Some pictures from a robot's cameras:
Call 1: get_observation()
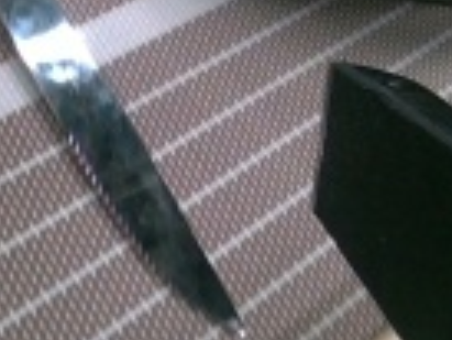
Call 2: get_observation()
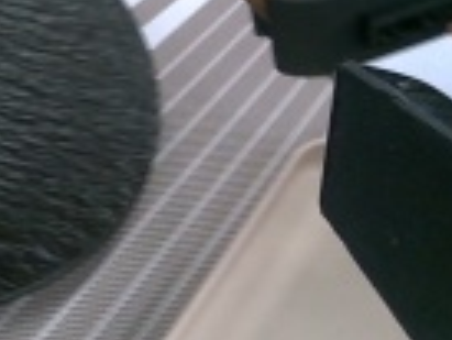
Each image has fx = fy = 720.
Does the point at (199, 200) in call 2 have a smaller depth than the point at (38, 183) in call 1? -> No
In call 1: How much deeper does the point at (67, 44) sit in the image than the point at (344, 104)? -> Approx. 6.0 cm
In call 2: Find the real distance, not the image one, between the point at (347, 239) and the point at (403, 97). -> Approx. 2.4 cm
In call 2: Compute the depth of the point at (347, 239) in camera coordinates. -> Approx. 10.9 cm
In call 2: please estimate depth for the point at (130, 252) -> Approx. 27.4 cm
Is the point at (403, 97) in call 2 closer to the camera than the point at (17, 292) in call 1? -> Yes
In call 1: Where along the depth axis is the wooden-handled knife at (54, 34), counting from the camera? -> Approx. 16.2 cm
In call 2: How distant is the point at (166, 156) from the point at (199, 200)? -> Approx. 2.3 cm
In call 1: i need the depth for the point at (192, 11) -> Approx. 18.4 cm
